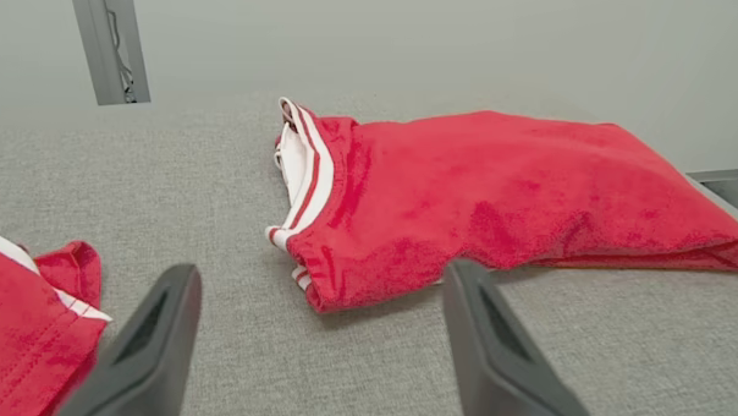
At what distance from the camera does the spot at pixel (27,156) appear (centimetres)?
37.4 centimetres
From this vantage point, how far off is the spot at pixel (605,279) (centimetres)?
29.7 centimetres
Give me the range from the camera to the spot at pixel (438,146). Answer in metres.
0.344 metres
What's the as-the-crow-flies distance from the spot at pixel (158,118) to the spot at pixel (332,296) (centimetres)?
27.3 centimetres
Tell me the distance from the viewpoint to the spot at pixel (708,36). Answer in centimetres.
92.8 centimetres
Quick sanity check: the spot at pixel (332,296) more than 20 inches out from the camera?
No
